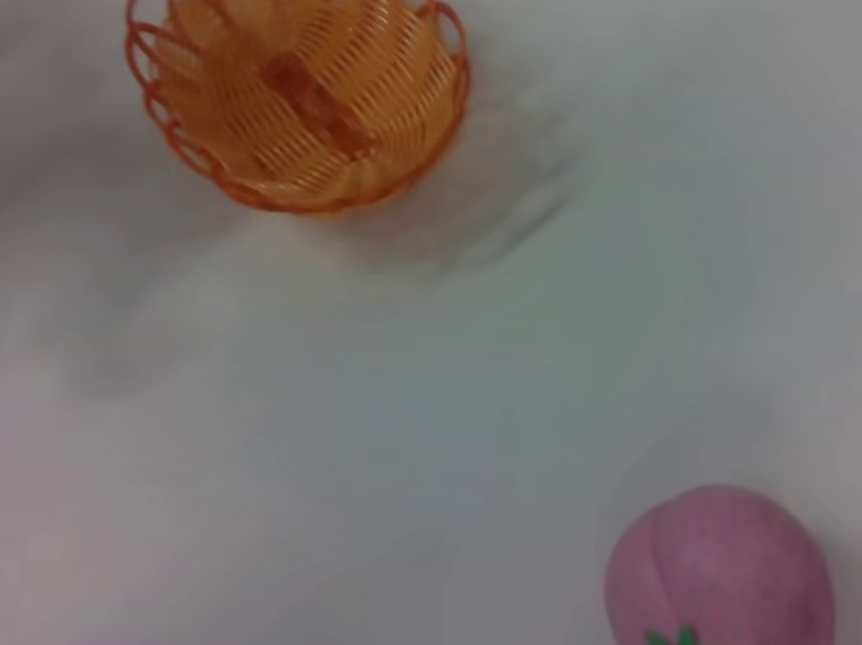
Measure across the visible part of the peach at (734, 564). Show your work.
True size ~ 6.3 cm
Endpoints: (608, 564), (826, 564)
Size in pixels = 826 - 608 = 218 px
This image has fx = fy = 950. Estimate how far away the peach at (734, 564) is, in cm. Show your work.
Distance from the camera = focal length * true size / size in pixels = 950 * 6.3 / 218 = 27.5 cm
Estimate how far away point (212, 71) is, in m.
0.447
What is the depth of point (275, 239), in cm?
40.8
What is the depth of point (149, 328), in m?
0.396
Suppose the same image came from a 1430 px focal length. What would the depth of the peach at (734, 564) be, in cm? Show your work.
Distance from the camera = focal length * true size / size in pixels = 1430 * 6.3 / 218 = 41.3 cm
